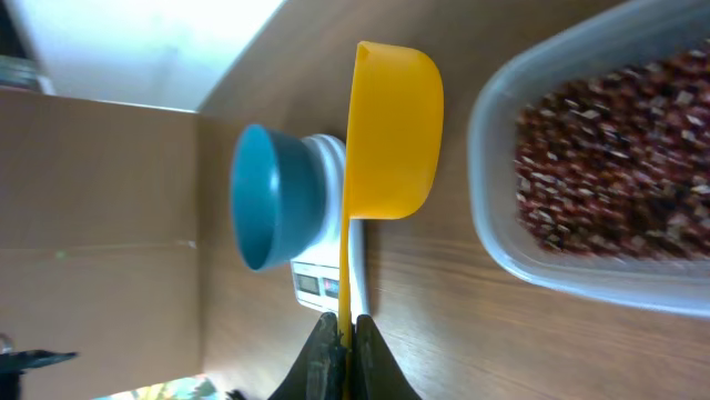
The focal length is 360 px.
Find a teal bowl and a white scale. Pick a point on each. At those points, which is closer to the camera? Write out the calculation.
Teal bowl: pixel (280, 156), depth ≈ 35.9 cm
White scale: pixel (316, 262), depth ≈ 45.6 cm
Compare the depths: 35.9 < 45.6
Closer: teal bowl
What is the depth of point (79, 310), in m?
0.956
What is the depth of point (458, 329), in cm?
30.1
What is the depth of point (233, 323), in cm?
82.2
